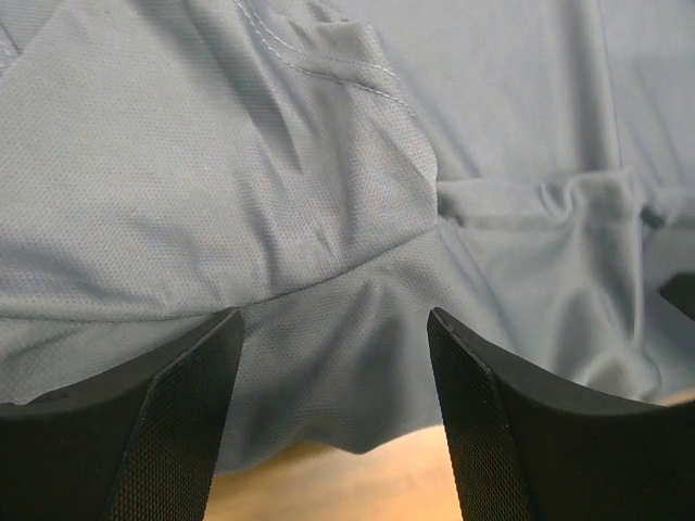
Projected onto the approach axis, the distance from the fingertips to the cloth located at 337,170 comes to 4.9 centimeters.
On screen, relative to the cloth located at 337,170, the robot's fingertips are lower.
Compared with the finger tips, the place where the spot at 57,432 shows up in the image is lower.
